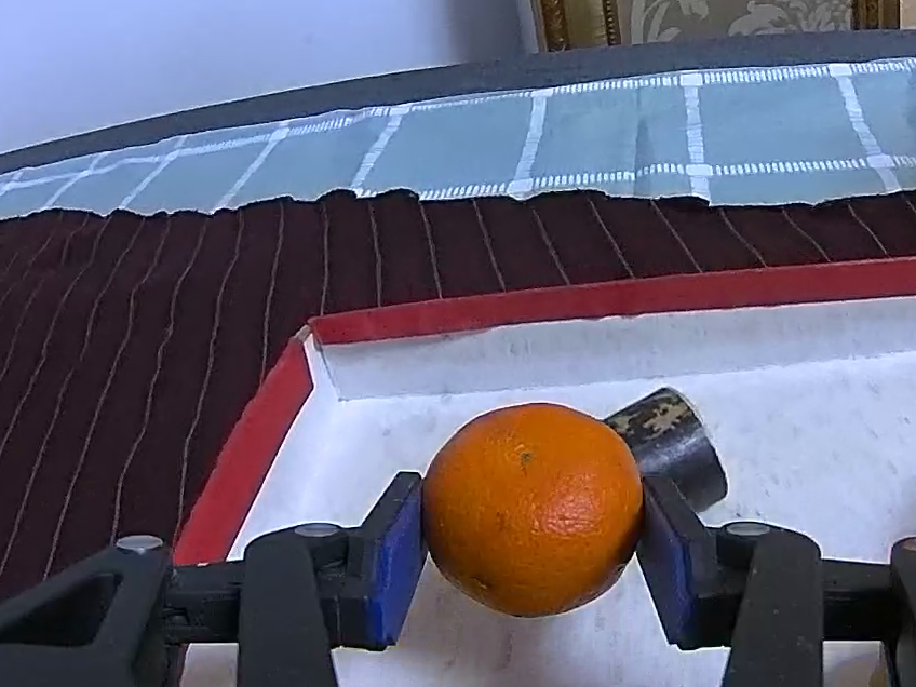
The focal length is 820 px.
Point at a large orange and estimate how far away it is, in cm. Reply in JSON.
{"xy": [529, 497], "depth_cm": 13.3}
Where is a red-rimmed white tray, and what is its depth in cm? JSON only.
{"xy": [872, 405], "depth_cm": 23.0}
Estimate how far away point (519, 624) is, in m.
0.191
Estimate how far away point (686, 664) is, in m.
0.174
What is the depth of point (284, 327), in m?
0.318
